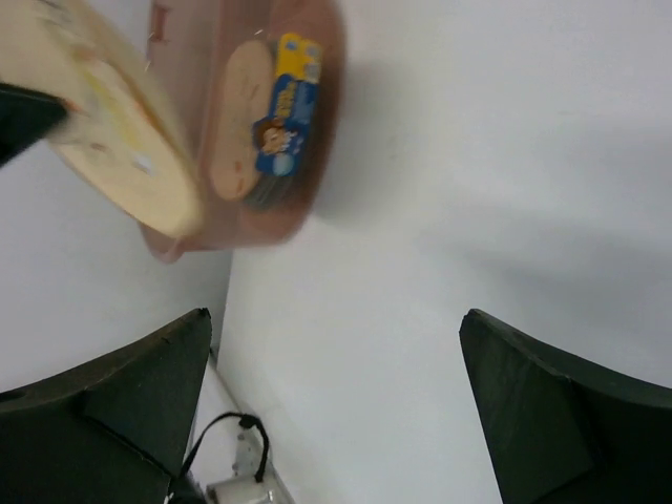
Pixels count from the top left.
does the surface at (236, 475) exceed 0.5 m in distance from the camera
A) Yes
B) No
A
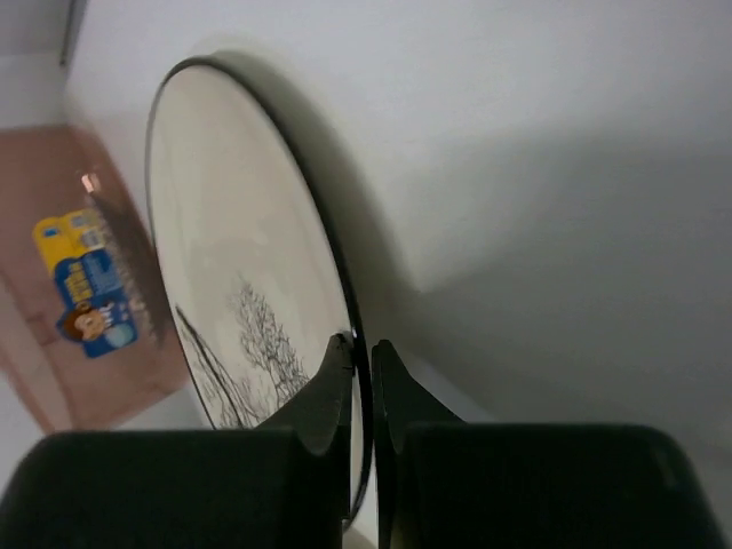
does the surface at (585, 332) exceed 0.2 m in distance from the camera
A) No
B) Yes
A
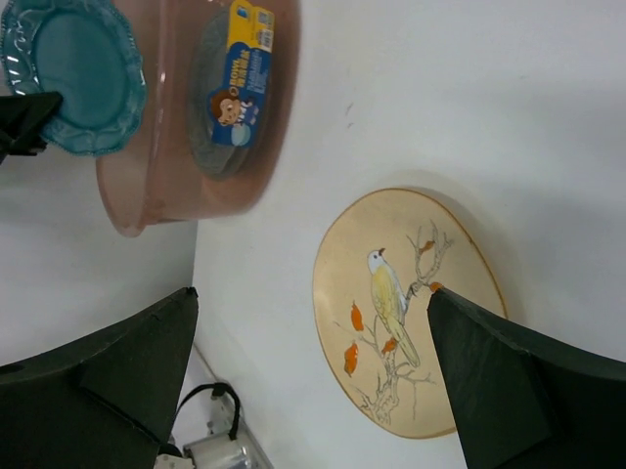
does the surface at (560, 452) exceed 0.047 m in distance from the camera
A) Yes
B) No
A
